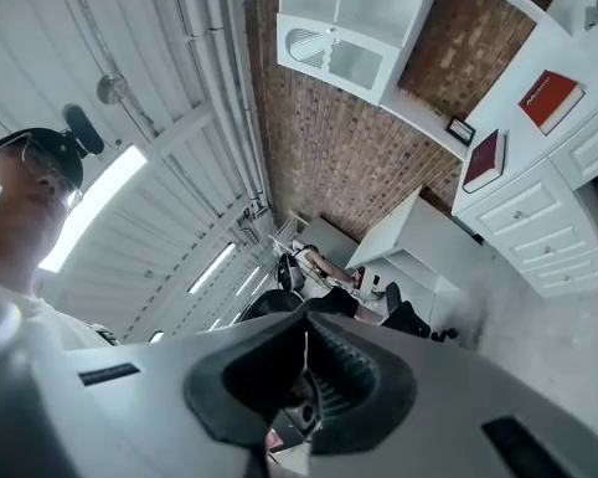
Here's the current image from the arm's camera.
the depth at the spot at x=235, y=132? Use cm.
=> The camera sees the spot at x=235, y=132 at a depth of 179 cm.
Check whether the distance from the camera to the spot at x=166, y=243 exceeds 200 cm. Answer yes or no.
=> Yes.
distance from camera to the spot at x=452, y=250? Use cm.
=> The spot at x=452, y=250 appears at a camera distance of 115 cm.
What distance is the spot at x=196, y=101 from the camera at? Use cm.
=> From the viewpoint of this photo, the spot at x=196, y=101 is 151 cm away.
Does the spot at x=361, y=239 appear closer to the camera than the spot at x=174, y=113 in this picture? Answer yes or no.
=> No.
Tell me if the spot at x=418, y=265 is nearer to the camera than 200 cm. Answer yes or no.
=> Yes.
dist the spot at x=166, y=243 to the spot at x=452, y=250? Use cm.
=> The distance of the spot at x=166, y=243 from the spot at x=452, y=250 is about 334 cm.
